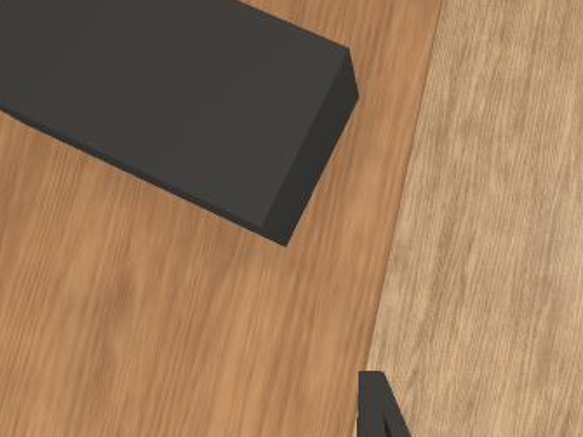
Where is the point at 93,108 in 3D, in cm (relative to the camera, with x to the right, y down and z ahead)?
(-11.8, -6.5, 43.9)

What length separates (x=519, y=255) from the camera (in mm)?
1093

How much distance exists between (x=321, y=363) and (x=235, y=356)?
5.9cm

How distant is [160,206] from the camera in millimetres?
511

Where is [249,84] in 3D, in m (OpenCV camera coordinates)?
(-0.024, -0.079, 0.425)

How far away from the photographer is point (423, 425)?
3.513ft

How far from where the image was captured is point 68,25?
45.1cm

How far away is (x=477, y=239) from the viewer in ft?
3.637

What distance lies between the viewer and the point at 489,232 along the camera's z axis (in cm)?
110.7

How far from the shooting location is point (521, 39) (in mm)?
1156

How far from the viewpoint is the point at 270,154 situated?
0.415m

